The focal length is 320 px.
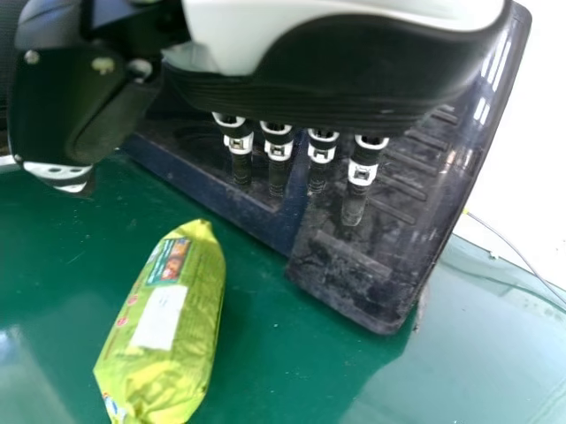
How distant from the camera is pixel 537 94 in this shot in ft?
1.426

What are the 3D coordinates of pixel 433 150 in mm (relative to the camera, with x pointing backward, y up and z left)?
(-197, 26, -89)

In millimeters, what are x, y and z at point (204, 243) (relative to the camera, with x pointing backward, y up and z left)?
(-218, -37, 63)

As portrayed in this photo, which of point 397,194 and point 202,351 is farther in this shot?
point 397,194

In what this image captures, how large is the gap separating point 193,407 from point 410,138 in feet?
0.650

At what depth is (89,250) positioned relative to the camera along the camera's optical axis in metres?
0.233

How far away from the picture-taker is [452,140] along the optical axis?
0.190 metres

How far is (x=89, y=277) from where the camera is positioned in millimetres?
205

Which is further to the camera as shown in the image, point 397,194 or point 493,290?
point 493,290

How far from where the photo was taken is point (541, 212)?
0.474 metres

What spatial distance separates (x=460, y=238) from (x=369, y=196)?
430mm

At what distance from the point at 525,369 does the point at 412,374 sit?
14.5cm

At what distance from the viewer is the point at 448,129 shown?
0.190m

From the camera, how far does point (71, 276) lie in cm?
19.7

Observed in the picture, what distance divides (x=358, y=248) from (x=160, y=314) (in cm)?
14.5

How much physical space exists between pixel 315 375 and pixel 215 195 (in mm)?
210

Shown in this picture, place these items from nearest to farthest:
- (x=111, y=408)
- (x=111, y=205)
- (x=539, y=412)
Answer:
(x=111, y=408) → (x=539, y=412) → (x=111, y=205)

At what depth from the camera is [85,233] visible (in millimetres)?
250

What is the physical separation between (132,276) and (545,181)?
61.6 cm

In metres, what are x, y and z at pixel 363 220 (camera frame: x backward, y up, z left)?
(-0.229, -0.021, -0.048)

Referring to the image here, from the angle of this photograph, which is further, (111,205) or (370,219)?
(111,205)

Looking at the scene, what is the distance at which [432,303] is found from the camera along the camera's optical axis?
318mm

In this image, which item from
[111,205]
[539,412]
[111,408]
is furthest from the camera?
[111,205]
